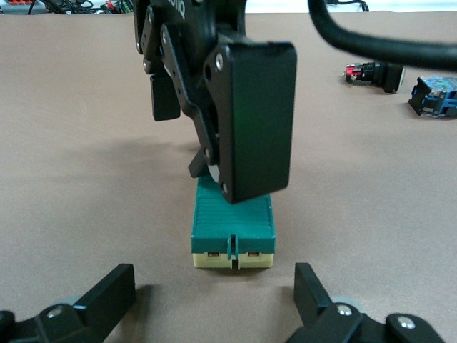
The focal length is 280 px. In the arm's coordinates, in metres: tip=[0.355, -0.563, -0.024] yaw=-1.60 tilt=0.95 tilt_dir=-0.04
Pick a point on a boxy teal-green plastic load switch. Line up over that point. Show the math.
Boxy teal-green plastic load switch: at (232, 235)
Spot straight below the gripper: (213, 279)
Gap right in the image ≈ 0.011 m
Gap up in the image ≈ 0.002 m
Image right, in the arm's axes = (cos(yaw), sin(yaw)) = (cos(-1.60), sin(-1.60)) = (-0.029, -1.000)
Image up, in the arm's axes = (-sin(yaw), cos(yaw)) = (1.000, -0.029)
Move = gap right × image right + gap up × image up = 0.011 × (-0.029, -1.000) + 0.002 × (1.000, -0.029) = (0.002, -0.011) m
Goal = tip + move = (0.355, -0.563) + (0.002, -0.011) = (0.357, -0.574) m
Length of the move = √(0.002² + (-0.011)²) = 0.011 m
Lined up before the move (within 0.02 m)? 0.011 < 0.02, so yes
